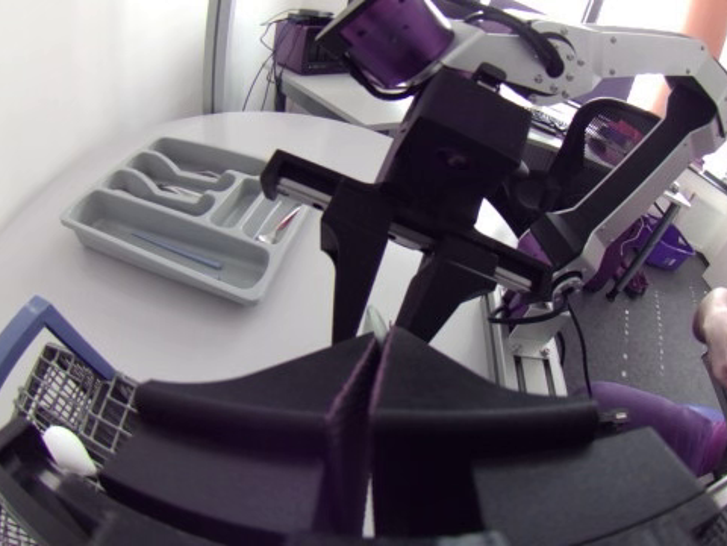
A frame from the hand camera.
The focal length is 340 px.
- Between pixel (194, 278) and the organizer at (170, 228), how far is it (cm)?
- Approx. 12.5 centimeters
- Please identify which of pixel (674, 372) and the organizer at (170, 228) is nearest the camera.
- The organizer at (170, 228)
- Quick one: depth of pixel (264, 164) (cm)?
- Approx. 55.6 centimeters
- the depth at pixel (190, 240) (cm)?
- Approx. 44.0 centimeters
